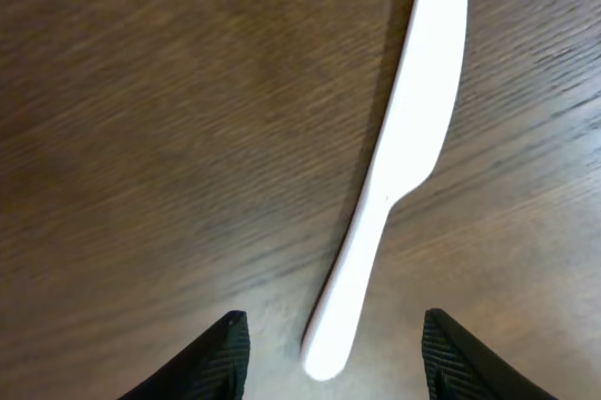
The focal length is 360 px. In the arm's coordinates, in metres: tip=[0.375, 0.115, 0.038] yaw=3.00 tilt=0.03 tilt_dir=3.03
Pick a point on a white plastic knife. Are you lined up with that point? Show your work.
White plastic knife: pixel (417, 118)
Spot straight below the gripper: (331, 232)
Error right in the picture ≈ 0.029 m
Error up in the picture ≈ 0.045 m
Picture right, in the arm's axes = (cos(yaw), sin(yaw)) = (cos(3.00), sin(3.00)) = (-0.990, 0.141)
Picture up, in the arm's axes = (-sin(yaw), cos(yaw)) = (-0.141, -0.990)
Move = error right · picture right + error up · picture up = 0.029 · (-0.990, 0.141) + 0.045 · (-0.141, -0.990) = (-0.035, -0.040) m
Goal = tip + move = (0.375, 0.115) + (-0.035, -0.040) = (0.340, 0.075) m
Distance to move = √((-0.035)² + (-0.040)²) = 0.053 m
Lined up (within 0.02 m)? 0.053 ≥ 0.02, so no
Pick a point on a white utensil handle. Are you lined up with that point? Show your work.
White utensil handle: pixel (331, 332)
Spot straight below the gripper: (331, 232)
Error right in the picture ≈ 0.000 m
Error up in the picture ≈ -0.050 m
Picture right, in the arm's axes = (cos(yaw), sin(yaw)) = (cos(3.00), sin(3.00)) = (-0.990, 0.141)
Picture up, in the arm's axes = (-sin(yaw), cos(yaw)) = (-0.141, -0.990)
Move = error right · picture right + error up · picture up = 0.000 · (-0.990, 0.141) + (-0.050) · (-0.141, -0.990) = (0.007, 0.050) m
Goal = tip + move = (0.375, 0.115) + (0.007, 0.050) = (0.382, 0.165) m
Distance to move = √(0.007² + 0.050²) = 0.050 m
Lined up (within 0.02 m)? 0.050 ≥ 0.02, so no
